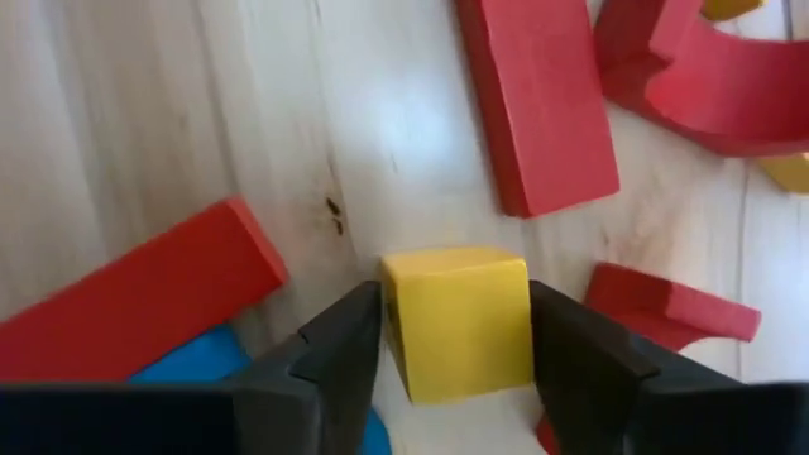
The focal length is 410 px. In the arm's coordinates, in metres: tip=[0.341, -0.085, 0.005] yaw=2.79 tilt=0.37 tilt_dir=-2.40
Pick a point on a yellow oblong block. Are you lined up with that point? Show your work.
Yellow oblong block: at (458, 319)
Spot straight below the gripper: (450, 298)
Error right in the picture: about -0.004 m
Error up in the picture: about 0.000 m
Picture right, in the arm's axes = (cos(yaw), sin(yaw)) = (cos(2.79), sin(2.79)) = (-0.939, 0.344)
Picture up, in the arm's axes = (-sin(yaw), cos(yaw)) = (-0.344, -0.939)
Move = error right * picture right + error up * picture up = -0.004 * (-0.939, 0.344) + 0.000 * (-0.344, -0.939) = (0.004, -0.001) m
Target = tip + move = (0.341, -0.085) + (0.004, -0.001) = (0.345, -0.086) m
Length of the move = sqrt(0.004^2 + (-0.001)^2) = 0.004 m
Lined up (within 0.02 m)? 0.004 < 0.02, so yes
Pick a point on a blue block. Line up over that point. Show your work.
Blue block: at (188, 358)
Spot straight below the gripper: (450, 298)
Error right in the picture: about -0.064 m
Error up in the picture: about -0.012 m
Picture right, in the arm's axes = (cos(yaw), sin(yaw)) = (cos(2.79), sin(2.79)) = (-0.939, 0.344)
Picture up, in the arm's axes = (-sin(yaw), cos(yaw)) = (-0.344, -0.939)
Move = error right * picture right + error up * picture up = -0.064 * (-0.939, 0.344) + (-0.012) * (-0.344, -0.939) = (0.064, -0.011) m
Target = tip + move = (0.341, -0.085) + (0.064, -0.011) = (0.405, -0.096) m
Length of the move = sqrt(0.064^2 + (-0.011)^2) = 0.065 m
Lined up to begin with (within 0.02 m)? 0.065 >= 0.02, so no
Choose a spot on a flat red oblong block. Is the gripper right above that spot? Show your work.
Flat red oblong block: at (536, 94)
Spot straight below the gripper: (450, 298)
Error right in the picture: about 0.021 m
Error up in the picture: about 0.053 m
Picture right, in the arm's axes = (cos(yaw), sin(yaw)) = (cos(2.79), sin(2.79)) = (-0.939, 0.344)
Picture up, in the arm's axes = (-sin(yaw), cos(yaw)) = (-0.344, -0.939)
Move = error right * picture right + error up * picture up = 0.021 * (-0.939, 0.344) + 0.053 * (-0.344, -0.939) = (-0.038, -0.043) m
Target = tip + move = (0.341, -0.085) + (-0.038, -0.043) = (0.303, -0.128) m
Length of the move = sqrt((-0.038)^2 + (-0.043)^2) = 0.057 m
Lined up (within 0.02 m)? 0.057 >= 0.02, so no
